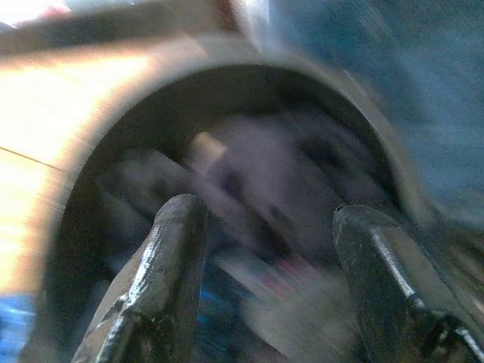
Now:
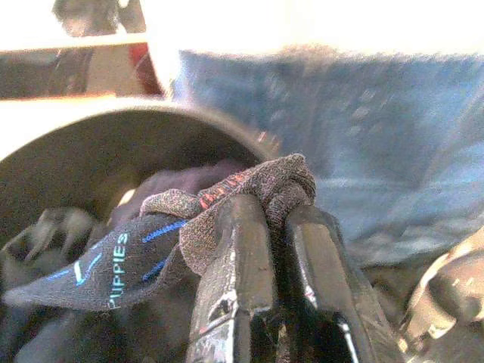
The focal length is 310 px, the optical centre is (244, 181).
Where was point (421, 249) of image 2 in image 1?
out of view
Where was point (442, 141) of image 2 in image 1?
out of view
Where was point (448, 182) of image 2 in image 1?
out of view
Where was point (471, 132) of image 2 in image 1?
out of view
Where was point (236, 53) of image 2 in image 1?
out of view
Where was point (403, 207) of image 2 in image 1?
out of view
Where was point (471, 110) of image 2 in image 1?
out of view
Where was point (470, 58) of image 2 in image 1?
out of view
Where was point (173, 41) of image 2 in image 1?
out of view
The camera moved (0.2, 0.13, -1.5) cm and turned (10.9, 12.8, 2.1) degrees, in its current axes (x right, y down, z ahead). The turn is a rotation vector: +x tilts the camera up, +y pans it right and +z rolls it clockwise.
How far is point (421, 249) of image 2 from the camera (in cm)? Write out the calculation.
Same point in image 1: out of view, so can't triangulate
Depth ~ 69.4 cm
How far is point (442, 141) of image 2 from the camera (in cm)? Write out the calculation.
Same point in image 1: out of view, so can't triangulate
Depth ~ 38.7 cm
